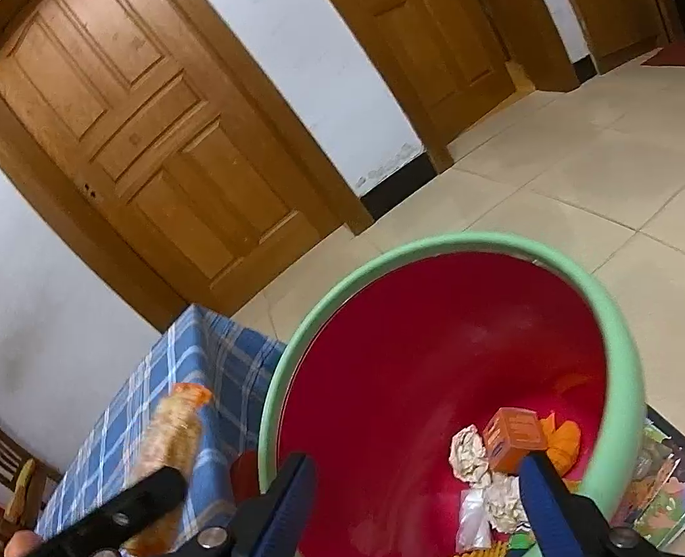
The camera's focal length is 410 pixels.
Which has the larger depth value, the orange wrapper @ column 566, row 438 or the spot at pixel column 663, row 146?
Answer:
The spot at pixel column 663, row 146.
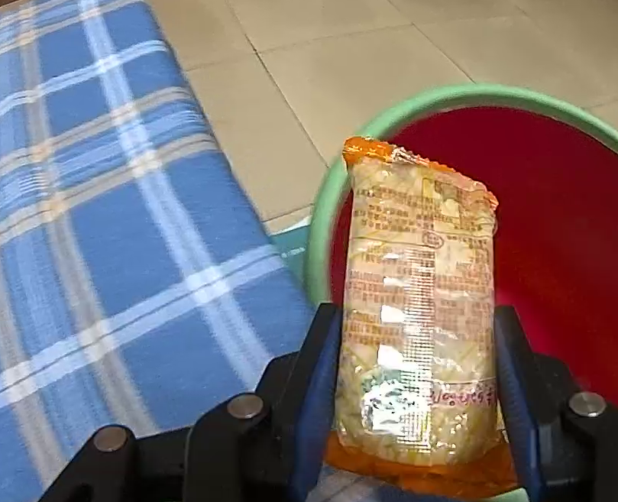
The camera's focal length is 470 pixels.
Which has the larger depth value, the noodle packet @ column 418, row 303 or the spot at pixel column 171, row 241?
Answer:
The spot at pixel column 171, row 241.
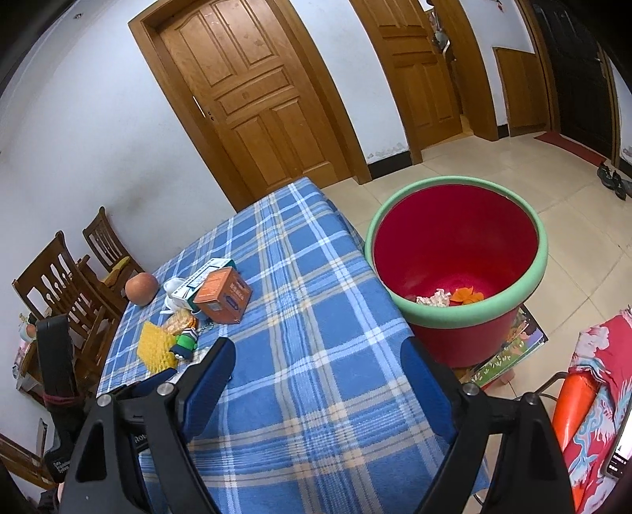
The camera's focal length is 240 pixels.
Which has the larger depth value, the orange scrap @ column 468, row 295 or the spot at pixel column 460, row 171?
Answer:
The spot at pixel column 460, row 171.
